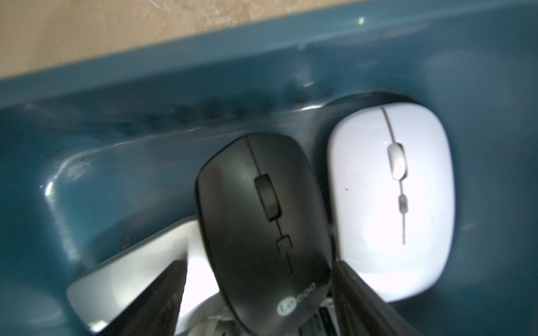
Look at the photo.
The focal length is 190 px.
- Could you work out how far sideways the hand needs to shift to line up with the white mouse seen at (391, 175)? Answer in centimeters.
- Right 5.8 cm
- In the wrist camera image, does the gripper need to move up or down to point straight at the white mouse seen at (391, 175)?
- Up
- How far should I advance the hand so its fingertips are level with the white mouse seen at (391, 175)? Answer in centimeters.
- Approx. 0.9 cm
